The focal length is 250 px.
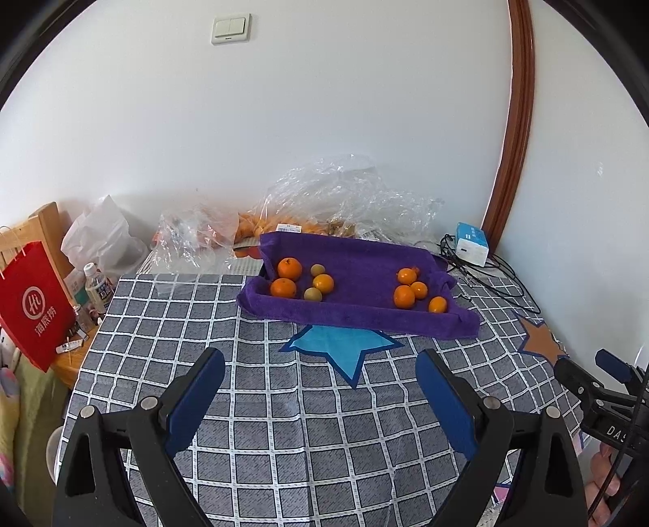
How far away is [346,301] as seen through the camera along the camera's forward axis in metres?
0.394

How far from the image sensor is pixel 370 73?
0.436 meters

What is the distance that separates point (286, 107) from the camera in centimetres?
47.4

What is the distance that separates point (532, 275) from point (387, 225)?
1.504 ft

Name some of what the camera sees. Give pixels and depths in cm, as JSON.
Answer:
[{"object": "folded purple towel tray", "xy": [357, 320], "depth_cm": 34.9}]

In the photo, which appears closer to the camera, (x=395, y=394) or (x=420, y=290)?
(x=395, y=394)

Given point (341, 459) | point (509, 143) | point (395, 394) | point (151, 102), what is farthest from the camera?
point (509, 143)

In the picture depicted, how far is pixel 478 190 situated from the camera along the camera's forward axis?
2.044 ft

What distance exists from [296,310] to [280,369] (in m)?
0.092

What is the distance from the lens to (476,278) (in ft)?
1.646

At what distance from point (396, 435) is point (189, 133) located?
27.78 inches

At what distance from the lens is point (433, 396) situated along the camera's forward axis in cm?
8.7

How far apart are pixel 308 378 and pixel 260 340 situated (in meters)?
0.087

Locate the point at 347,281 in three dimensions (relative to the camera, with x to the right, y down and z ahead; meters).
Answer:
(0.046, 0.001, 0.440)

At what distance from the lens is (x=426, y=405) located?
24.8 centimetres

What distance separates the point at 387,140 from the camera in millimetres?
537

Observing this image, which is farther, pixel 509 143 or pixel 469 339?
pixel 509 143

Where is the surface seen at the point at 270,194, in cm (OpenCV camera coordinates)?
(-11.5, -19.9, 54.3)
